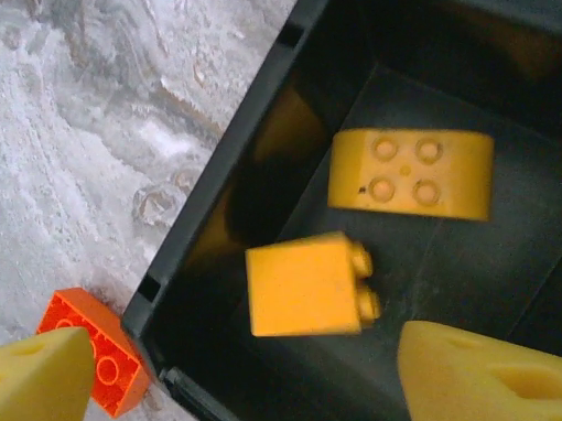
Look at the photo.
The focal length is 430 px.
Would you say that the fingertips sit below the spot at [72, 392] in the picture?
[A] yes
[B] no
B
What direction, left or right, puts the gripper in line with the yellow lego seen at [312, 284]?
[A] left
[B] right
B
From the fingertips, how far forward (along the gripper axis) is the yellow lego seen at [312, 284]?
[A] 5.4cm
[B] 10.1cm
A
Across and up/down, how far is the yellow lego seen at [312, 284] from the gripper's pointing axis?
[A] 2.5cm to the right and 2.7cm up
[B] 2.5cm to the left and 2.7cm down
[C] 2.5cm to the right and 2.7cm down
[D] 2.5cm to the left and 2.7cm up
C
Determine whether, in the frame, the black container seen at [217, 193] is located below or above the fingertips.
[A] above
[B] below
A
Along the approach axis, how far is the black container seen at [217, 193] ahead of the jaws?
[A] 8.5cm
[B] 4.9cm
B
